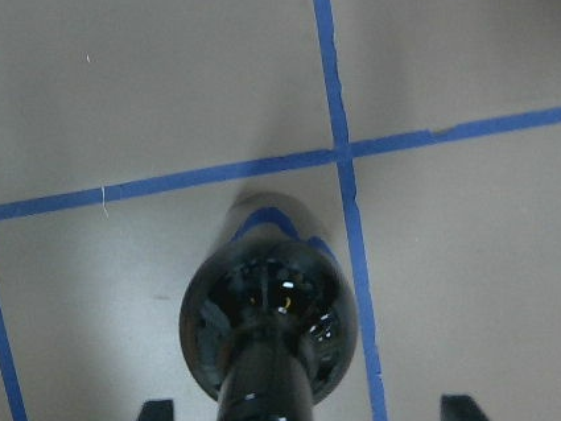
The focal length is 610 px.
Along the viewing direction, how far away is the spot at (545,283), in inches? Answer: 15.7
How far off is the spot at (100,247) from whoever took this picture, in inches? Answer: 15.5
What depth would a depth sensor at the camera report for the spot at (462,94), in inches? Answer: 14.8
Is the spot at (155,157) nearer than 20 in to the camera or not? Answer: Yes
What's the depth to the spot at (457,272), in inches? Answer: 15.6
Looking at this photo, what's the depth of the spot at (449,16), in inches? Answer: 14.5
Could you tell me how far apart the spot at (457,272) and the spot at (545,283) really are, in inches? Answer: 2.3
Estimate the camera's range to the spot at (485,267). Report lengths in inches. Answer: 15.6
